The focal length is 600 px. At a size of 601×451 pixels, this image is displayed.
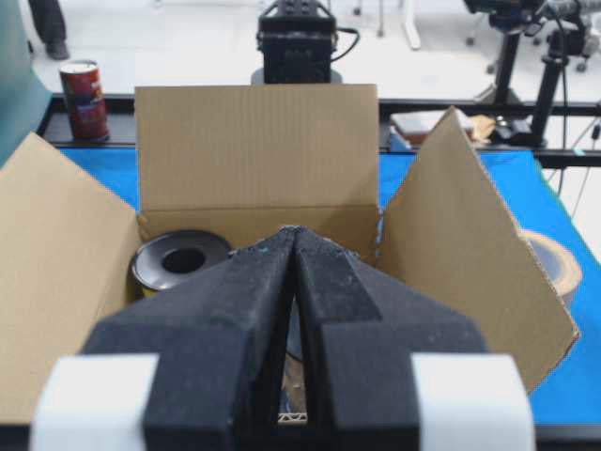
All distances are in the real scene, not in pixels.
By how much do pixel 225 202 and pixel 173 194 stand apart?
0.04 meters

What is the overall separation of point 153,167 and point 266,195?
3.57 inches

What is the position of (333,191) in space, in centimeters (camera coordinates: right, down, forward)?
(3.5, -2.4, 47.7)

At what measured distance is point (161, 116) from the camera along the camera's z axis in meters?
0.46

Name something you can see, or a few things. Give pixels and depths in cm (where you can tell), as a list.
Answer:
- box (254, 141): 46.6 cm
- tape roll (554, 264)
- red can (81, 94)

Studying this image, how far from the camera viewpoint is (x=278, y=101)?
0.46 m

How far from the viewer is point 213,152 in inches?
18.36

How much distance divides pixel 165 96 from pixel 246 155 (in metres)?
0.08

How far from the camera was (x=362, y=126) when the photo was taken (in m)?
0.47

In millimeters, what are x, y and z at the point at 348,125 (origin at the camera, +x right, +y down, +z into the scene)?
(46, -75, 466)

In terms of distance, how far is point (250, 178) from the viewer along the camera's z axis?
0.47 metres

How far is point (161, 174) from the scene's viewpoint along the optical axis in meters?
0.47

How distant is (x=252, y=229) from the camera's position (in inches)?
19.17

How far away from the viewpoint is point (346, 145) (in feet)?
1.54

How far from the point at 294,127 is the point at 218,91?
6.4 centimetres
